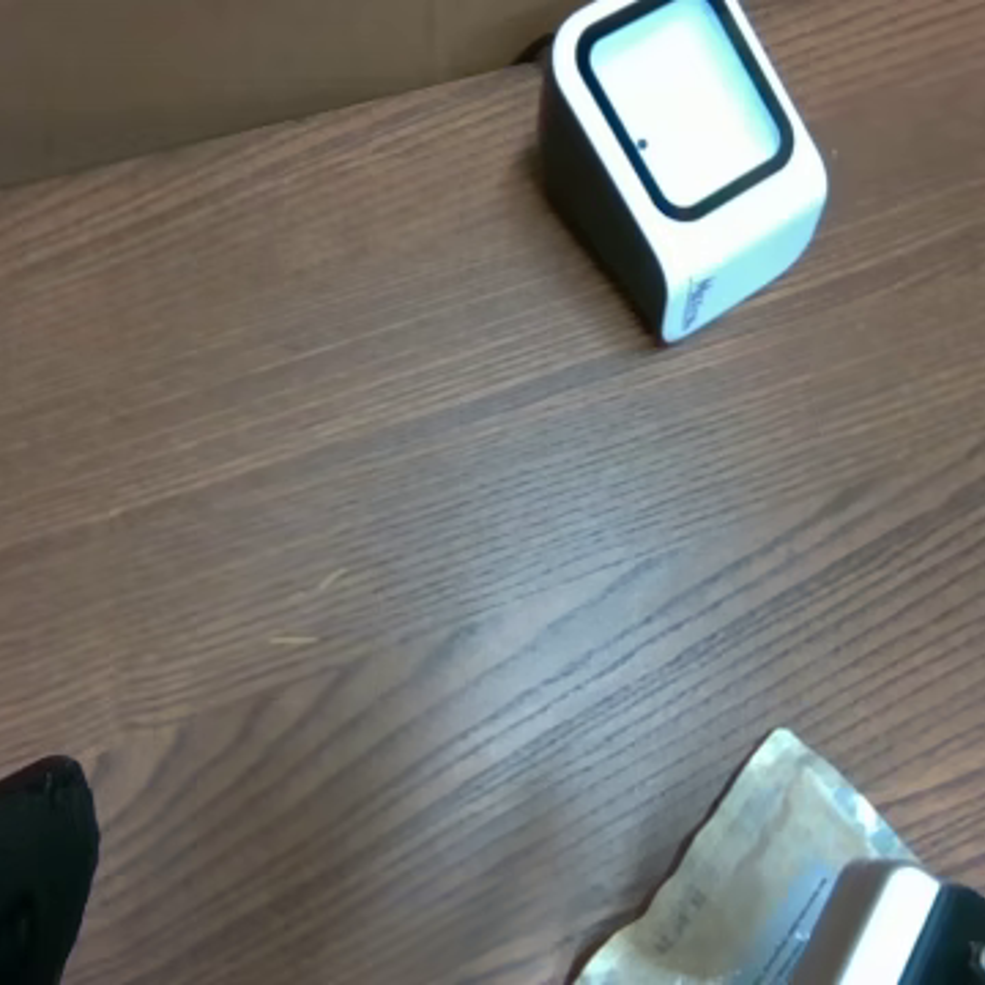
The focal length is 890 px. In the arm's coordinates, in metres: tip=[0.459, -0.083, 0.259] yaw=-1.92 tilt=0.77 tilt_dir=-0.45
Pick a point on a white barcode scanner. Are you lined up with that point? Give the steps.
White barcode scanner: at (685, 176)
Going straight down, the gripper lands at: (481, 787)
Gap right in the image: about 0.071 m
Gap up in the image: about 0.231 m
Image right, in the arm's axes = (cos(yaw), sin(yaw)) = (cos(-1.92), sin(-1.92)) = (-0.342, -0.940)
Image up, in the arm's axes = (-sin(yaw), cos(yaw)) = (0.940, -0.342)
Move = gap right * image right + gap up * image up = 0.071 * (-0.342, -0.940) + 0.231 * (0.940, -0.342) = (0.193, -0.146) m
Target = tip + move = (0.459, -0.083) + (0.193, -0.146) = (0.652, -0.229) m
Distance to move = sqrt(0.193^2 + (-0.146)^2) = 0.242 m
Lined up (within 0.02 m)? 0.242 >= 0.02, so no
